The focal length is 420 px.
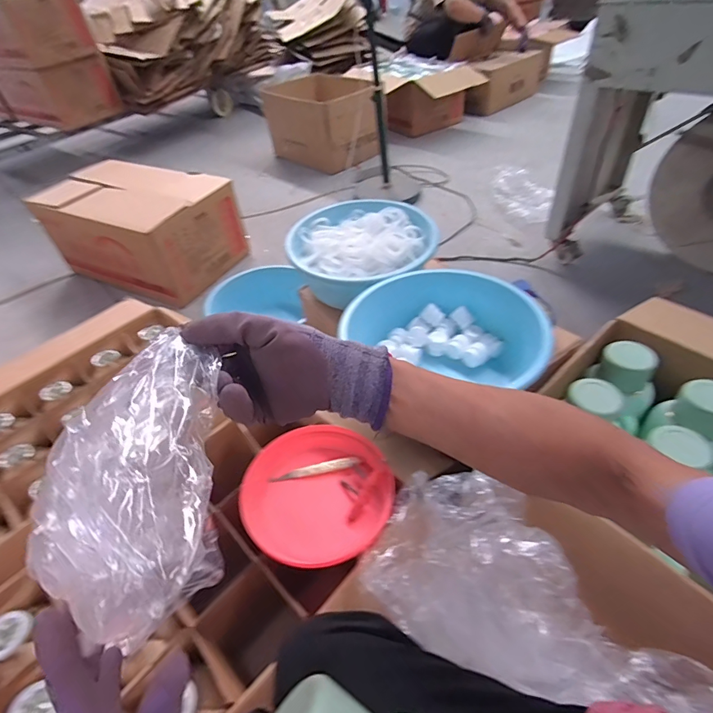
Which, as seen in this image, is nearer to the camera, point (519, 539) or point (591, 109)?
point (519, 539)

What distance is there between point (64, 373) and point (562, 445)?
1054 millimetres

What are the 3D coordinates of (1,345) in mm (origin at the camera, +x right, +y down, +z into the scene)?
(-1180, -36, 1384)

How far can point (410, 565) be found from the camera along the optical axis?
571 millimetres

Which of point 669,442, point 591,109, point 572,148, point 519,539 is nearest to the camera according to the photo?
point 519,539

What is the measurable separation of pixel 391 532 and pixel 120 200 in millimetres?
1426

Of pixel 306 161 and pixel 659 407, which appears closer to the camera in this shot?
pixel 659 407

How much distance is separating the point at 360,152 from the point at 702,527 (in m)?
2.27

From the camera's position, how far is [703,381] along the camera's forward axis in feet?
2.38

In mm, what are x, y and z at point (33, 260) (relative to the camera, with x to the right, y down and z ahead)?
(-1459, -436, 1881)

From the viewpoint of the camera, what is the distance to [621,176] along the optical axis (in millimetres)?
1662

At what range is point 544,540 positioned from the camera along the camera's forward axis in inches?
19.68

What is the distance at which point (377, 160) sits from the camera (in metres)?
1.91

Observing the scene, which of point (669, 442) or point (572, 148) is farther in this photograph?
point (572, 148)

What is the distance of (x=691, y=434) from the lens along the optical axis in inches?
25.70

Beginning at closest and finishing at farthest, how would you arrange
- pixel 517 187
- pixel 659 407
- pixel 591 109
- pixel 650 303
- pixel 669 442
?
1. pixel 669 442
2. pixel 659 407
3. pixel 650 303
4. pixel 591 109
5. pixel 517 187

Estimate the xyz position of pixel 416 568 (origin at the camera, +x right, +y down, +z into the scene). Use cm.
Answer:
(8.3, 29.1, 57.1)

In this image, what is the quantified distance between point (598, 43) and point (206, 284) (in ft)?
4.52

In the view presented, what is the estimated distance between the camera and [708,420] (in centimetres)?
70.1

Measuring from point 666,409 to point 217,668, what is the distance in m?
0.86

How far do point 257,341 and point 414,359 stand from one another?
575 millimetres

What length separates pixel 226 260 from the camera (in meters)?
1.60

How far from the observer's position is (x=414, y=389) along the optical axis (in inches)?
12.09
